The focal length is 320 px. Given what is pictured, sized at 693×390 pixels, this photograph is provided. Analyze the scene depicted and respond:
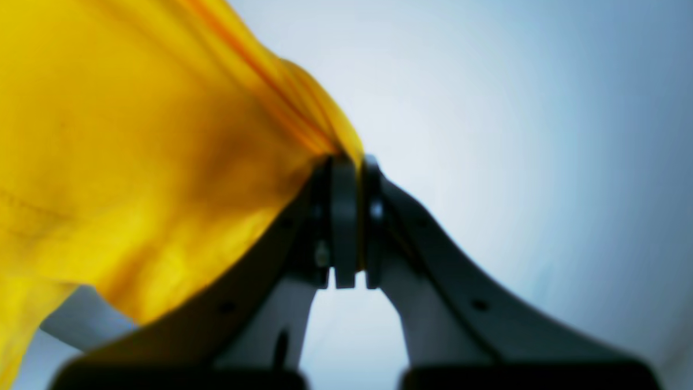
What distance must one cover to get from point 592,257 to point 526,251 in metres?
0.184

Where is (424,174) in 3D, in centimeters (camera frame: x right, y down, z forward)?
(14.9, -4.0, 60.0)

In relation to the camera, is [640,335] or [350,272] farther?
[640,335]

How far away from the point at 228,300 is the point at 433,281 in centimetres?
4.0

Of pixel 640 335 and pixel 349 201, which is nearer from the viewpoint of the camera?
pixel 349 201

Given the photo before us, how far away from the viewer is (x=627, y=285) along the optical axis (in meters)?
0.794

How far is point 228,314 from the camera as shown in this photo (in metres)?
0.057

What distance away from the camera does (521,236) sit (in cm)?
68.7

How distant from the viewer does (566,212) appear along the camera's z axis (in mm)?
673

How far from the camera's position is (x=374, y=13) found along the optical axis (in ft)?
1.590

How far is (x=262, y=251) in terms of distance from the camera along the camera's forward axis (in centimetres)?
7.6

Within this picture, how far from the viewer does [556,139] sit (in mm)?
601

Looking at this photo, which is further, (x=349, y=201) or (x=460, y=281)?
(x=349, y=201)

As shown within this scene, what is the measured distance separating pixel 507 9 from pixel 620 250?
0.641 metres

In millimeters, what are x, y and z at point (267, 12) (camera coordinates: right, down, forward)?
(-119, -274, 476)

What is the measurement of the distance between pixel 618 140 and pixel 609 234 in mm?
238

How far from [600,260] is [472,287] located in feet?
3.008

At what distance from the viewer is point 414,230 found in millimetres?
80

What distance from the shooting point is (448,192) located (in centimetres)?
62.1

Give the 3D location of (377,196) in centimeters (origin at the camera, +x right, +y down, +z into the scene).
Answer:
(1.0, 0.0, 9.6)

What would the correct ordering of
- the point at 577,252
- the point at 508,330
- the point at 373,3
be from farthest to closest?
the point at 577,252, the point at 373,3, the point at 508,330

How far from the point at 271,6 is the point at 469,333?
0.537 m

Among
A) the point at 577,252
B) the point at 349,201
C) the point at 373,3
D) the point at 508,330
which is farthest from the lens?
the point at 577,252
